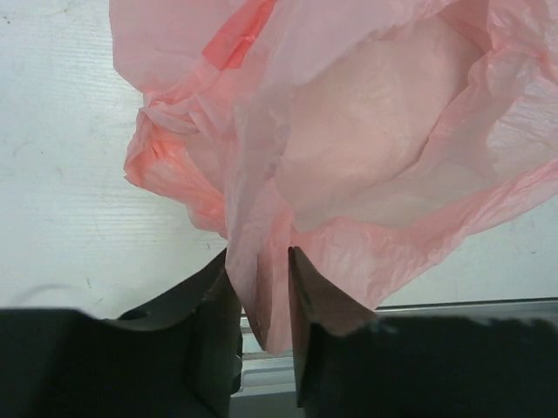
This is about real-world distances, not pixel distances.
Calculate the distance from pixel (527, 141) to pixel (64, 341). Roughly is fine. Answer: 30 centimeters.
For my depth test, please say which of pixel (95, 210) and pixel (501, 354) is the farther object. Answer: Pixel (95, 210).
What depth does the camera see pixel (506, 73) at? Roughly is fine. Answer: 26 centimeters.
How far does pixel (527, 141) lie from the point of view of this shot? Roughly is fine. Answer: 25 centimeters.
